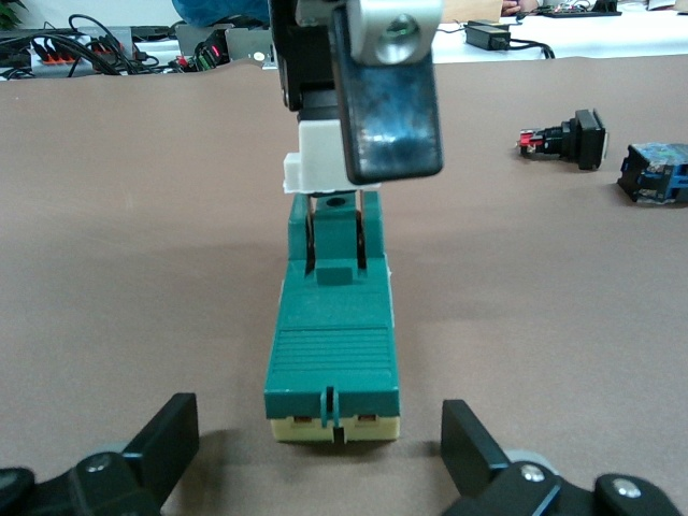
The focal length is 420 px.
quick q: the spot at (x=34, y=258) under 60 cm from the cam? Yes or no?
yes
What's the range from the camera to the spot at (x=315, y=158) in cm? No need to be exact.
17 cm
I'd like to know the distance between the spot at (x=306, y=71) and the spot at (x=127, y=263). [cm] No need to be exact.
15 cm
What is the Euclidean distance between the spot at (x=315, y=158) and the spot at (x=34, y=258) in cm? No need to be exact.
19 cm
Does the gap between the lens and the spot at (x=597, y=245) exceed 10 cm? Yes or no?
yes
